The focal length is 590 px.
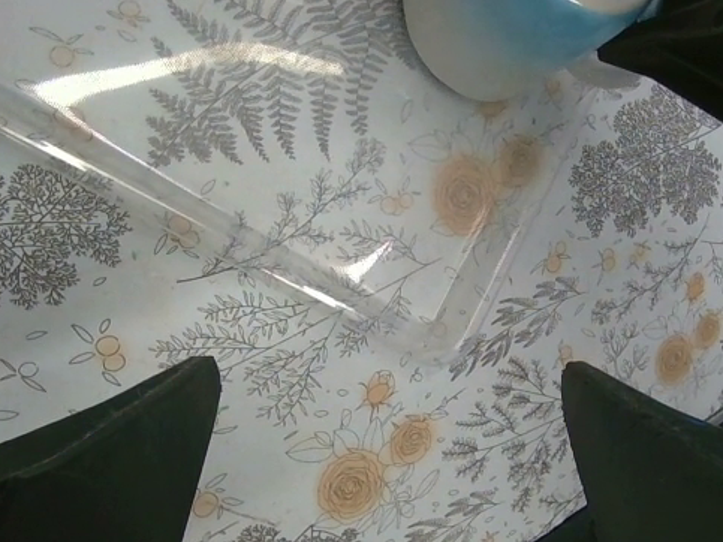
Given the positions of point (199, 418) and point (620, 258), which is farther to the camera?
point (620, 258)

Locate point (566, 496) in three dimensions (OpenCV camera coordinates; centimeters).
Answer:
(14.0, 15.4, 38.5)

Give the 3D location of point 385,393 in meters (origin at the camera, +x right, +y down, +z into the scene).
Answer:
(0.013, 0.067, 0.320)

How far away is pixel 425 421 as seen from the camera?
1.090ft

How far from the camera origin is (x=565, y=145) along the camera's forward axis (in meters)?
0.35

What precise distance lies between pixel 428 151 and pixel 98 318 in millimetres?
181

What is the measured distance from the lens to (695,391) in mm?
431

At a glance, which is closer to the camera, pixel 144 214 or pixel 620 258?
pixel 144 214

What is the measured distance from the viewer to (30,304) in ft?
0.81

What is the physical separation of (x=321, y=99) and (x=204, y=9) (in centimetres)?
6.3

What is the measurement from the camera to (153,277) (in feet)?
0.87

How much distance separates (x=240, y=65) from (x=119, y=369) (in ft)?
0.48

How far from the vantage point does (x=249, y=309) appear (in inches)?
11.23

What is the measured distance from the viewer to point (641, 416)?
0.323 ft

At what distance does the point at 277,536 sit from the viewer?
11.90 inches

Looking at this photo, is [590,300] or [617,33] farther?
[590,300]

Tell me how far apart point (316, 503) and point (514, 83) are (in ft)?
0.78
